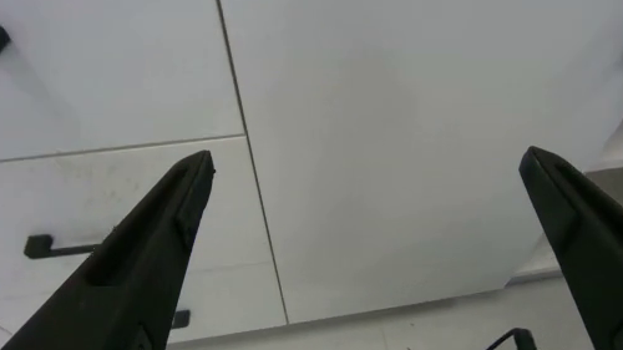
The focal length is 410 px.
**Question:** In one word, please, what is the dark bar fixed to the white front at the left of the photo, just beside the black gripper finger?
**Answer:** Handle

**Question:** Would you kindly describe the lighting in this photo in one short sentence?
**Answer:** The lighting is soft and rather dim, with gentle shadows.

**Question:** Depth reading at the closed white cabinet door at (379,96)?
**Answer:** 34.7 centimetres.

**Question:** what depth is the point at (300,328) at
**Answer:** 76.3 centimetres.

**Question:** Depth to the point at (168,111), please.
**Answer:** 33.6 centimetres.

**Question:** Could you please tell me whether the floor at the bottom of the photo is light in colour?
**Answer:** Yes, it is.

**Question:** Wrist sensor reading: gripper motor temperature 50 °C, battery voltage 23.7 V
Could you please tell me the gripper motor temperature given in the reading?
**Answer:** 50 °C

